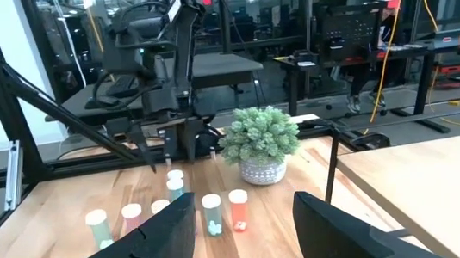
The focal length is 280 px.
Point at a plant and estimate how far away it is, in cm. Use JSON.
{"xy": [260, 140], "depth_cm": 47.7}
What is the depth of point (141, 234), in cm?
7.0
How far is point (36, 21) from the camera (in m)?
2.984
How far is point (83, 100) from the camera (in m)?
1.090
